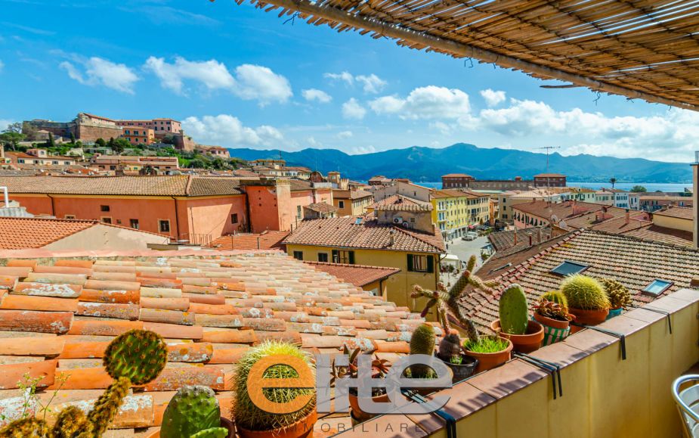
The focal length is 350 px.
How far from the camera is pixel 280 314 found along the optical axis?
14.0 ft

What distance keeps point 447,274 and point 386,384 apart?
1589 inches

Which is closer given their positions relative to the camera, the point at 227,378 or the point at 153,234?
the point at 227,378

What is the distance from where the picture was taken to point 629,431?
2.61 metres

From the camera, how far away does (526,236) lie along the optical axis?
25.1 meters

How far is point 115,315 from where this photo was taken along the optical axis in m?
3.07

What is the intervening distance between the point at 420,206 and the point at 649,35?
2204 cm

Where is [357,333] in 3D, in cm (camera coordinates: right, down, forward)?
(10, 137, 416)

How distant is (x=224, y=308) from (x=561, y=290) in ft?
11.1

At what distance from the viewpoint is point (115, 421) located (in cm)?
190

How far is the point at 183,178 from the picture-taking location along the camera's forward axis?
83.0 ft

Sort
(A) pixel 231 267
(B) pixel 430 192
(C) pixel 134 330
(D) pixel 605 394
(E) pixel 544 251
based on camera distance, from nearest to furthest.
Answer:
(C) pixel 134 330
(D) pixel 605 394
(A) pixel 231 267
(E) pixel 544 251
(B) pixel 430 192

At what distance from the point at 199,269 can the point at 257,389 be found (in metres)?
4.13

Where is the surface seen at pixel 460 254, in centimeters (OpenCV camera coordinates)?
(1677, 536, 5269)

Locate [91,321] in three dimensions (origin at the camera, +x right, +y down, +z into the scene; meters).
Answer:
(-2.14, 0.85, 2.90)

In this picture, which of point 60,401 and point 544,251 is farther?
point 544,251

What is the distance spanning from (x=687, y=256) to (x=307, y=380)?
13.4 m

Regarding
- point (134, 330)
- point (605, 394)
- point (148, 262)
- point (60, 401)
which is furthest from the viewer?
point (148, 262)

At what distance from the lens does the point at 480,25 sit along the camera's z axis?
2.12 m

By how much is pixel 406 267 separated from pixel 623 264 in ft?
32.3

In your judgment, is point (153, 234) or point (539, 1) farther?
point (153, 234)

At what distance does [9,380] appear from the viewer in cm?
200

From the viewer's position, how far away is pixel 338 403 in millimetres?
2172
